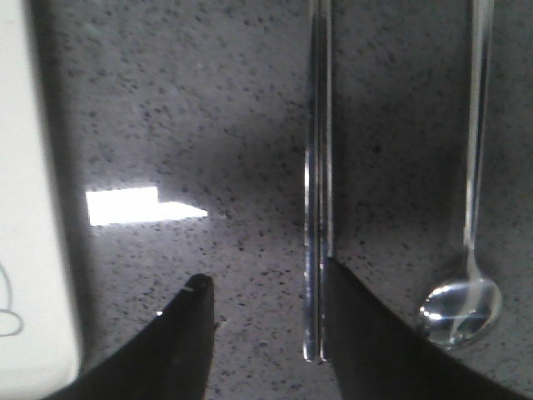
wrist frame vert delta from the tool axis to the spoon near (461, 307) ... down 4.4 cm
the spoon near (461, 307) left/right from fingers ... right 8.6 cm
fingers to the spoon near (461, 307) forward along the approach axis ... 5.9 cm
